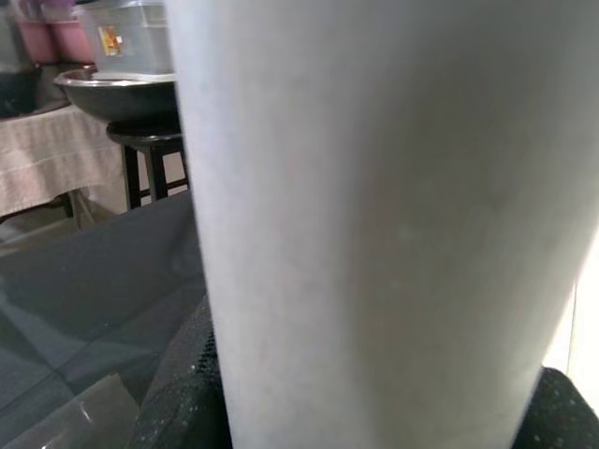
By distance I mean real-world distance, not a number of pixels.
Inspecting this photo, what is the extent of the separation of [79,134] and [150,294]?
707 mm

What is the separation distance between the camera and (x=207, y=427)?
6.1 centimetres

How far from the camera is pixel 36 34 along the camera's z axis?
2.767 ft

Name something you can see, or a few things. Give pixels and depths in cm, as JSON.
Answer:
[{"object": "leg", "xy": [375, 215], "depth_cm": 4.4}]

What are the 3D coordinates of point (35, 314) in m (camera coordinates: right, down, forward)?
(-0.221, 0.077, 0.314)

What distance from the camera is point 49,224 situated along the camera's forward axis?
90.9cm

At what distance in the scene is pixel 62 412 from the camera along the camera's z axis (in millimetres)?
229

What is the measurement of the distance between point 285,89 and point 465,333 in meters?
0.04

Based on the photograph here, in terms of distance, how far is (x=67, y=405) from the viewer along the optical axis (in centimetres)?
23.3

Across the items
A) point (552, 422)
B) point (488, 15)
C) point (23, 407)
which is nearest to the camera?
point (488, 15)

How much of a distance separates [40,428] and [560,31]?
0.29 meters

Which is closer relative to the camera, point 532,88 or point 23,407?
point 532,88

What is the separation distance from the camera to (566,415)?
0.06 m

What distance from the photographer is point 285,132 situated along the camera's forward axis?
0.04m

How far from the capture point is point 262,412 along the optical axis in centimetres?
6.1

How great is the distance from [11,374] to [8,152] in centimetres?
74.8

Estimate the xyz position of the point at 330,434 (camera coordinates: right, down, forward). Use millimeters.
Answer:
(5, 33, 59)

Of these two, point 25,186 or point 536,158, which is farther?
point 25,186
